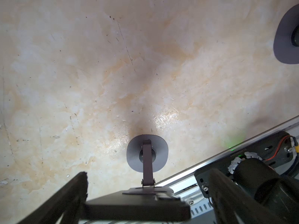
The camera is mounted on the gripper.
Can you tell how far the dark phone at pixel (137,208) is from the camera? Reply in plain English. Depth: 7.4 cm.
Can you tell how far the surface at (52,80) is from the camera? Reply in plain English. Depth: 20.0 cm.
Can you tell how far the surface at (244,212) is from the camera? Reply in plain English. Depth: 6.3 cm.
